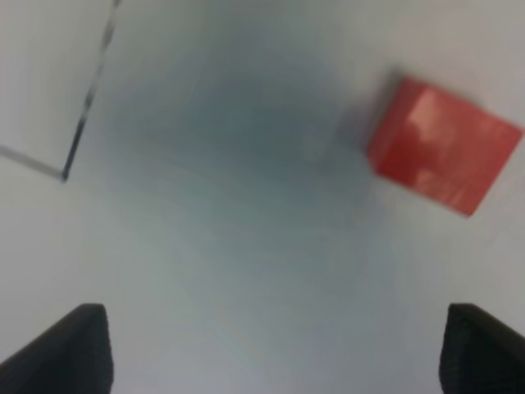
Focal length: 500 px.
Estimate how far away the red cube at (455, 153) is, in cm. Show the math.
Real span ~ 5.3 cm
Endpoints: (384, 118), (496, 174)
Apparent span = sqrt((496 - 384)**2 + (174 - 118)**2) = 125 px
Depth = focal length * real span / apparent span = 500 * 5.3 / 125 = 21.2 cm
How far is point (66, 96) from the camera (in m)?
0.255
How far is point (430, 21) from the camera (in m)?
0.219
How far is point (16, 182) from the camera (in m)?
0.277
